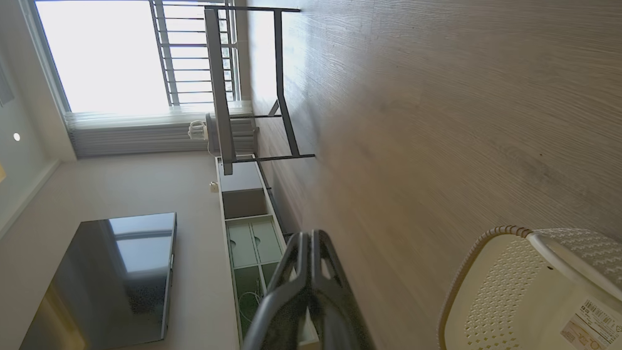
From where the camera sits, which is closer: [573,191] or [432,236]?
[573,191]

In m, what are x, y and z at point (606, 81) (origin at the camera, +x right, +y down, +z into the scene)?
(0.364, -0.116, 0.378)

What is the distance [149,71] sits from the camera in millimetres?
3299

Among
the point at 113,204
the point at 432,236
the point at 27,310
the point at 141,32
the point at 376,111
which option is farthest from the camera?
the point at 141,32

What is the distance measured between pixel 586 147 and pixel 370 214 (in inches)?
26.80

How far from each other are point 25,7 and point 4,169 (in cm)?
143.4

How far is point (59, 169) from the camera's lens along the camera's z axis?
308.9 cm

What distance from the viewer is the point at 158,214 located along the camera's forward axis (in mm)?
2411

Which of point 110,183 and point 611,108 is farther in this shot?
point 110,183

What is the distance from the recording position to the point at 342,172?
48.98 inches

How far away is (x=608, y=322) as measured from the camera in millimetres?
380

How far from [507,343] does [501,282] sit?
0.145 m

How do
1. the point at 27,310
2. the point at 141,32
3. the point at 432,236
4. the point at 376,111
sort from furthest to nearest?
the point at 141,32
the point at 27,310
the point at 376,111
the point at 432,236

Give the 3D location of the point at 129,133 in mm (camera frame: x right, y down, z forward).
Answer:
(-1959, -448, 3341)

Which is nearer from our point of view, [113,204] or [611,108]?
[611,108]

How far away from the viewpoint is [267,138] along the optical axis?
2.893 meters

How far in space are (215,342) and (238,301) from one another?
241 millimetres

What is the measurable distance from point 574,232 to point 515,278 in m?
0.096

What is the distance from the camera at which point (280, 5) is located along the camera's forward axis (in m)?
1.930

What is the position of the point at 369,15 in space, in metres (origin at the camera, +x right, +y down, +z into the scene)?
(0.173, -0.466, 0.927)

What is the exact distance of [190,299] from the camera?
73.26 inches

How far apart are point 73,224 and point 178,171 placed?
104.3 centimetres

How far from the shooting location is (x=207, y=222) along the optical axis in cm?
250.5
